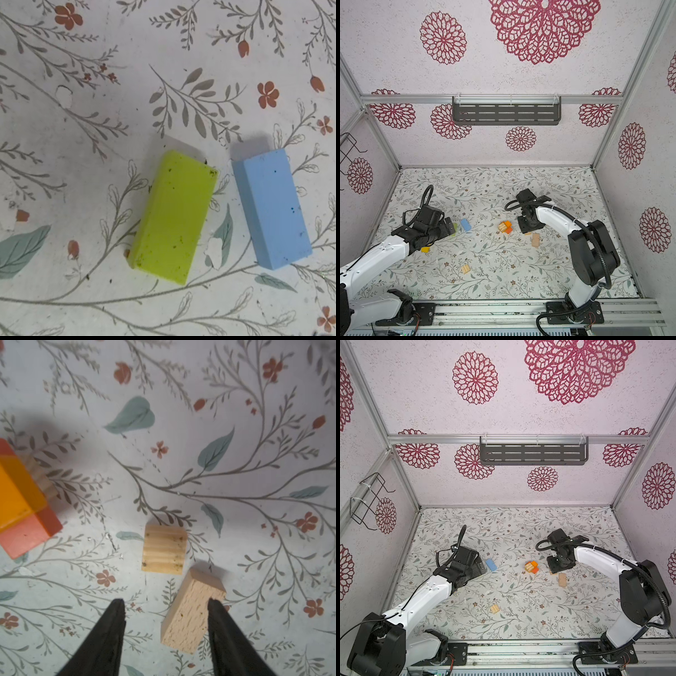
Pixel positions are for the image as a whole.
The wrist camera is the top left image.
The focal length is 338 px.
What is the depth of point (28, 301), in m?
0.168
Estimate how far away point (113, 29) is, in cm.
19.3
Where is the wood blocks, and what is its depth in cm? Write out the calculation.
Position in the image: (173, 218)
Edges: (146, 206), (202, 226)
Span in the image = sqrt((202 - 146)^2 + (226 - 206)^2) = 59 px
Physical span ≈ 3.2 cm
Distance from the camera = focal length * physical span / span in the image = 338 * 3.2 / 59 = 18.3 cm
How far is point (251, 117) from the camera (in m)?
0.212
